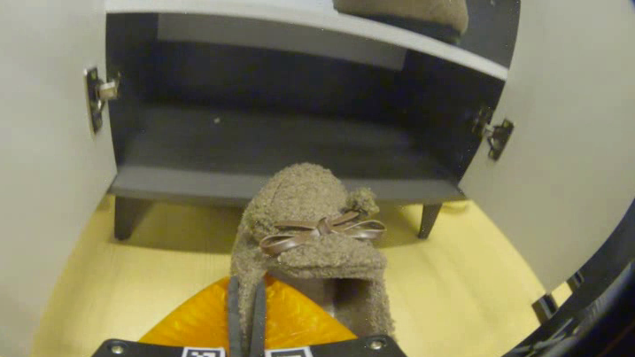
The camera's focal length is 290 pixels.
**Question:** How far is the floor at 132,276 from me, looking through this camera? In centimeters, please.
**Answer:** 24

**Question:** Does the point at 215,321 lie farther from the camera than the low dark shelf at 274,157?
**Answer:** No.

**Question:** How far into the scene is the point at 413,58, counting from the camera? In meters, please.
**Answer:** 0.47

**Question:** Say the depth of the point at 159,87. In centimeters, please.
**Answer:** 39

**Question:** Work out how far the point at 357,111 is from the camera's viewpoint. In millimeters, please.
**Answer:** 542

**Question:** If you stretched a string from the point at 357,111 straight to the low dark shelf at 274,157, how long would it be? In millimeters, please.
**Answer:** 279

